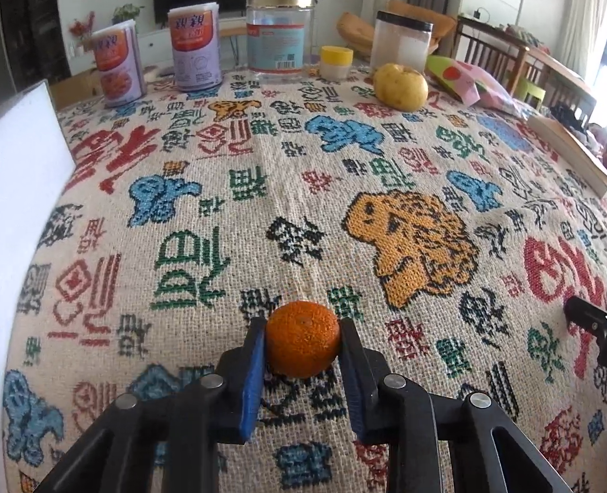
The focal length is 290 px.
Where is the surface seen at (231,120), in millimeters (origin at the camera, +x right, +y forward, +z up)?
(-73, 266, 128)

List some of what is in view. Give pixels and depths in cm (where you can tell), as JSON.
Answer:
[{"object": "small orange tangerine", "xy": [302, 337], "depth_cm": 10.0}, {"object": "yellow apple", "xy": [400, 85], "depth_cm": 28.1}, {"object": "yellow-lidded cup", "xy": [335, 62], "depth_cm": 34.0}, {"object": "black-lidded container", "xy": [402, 44], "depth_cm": 31.6}, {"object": "clear jar", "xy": [278, 39]}, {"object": "patterned tablecloth", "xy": [257, 205], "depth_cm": 18.7}]

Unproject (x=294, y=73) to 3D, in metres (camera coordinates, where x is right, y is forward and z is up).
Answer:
(-0.011, 0.334, 0.229)

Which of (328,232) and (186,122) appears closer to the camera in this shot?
(328,232)

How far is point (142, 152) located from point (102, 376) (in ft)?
0.653

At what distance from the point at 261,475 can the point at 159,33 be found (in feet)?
9.415

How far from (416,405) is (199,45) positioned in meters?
0.388

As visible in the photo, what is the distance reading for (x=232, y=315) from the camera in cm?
13.7

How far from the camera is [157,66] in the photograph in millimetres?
1917

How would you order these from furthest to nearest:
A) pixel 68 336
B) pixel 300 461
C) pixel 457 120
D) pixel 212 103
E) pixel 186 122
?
pixel 457 120 → pixel 212 103 → pixel 186 122 → pixel 68 336 → pixel 300 461

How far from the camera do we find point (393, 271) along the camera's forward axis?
157 mm

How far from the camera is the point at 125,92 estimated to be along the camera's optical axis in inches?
11.63

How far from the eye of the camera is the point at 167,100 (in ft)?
0.992

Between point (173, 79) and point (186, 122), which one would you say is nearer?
point (186, 122)

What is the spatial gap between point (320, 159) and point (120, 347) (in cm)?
19.2

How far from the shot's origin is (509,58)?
48.56 inches

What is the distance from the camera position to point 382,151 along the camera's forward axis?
238 millimetres

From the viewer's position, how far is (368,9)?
6.198 feet
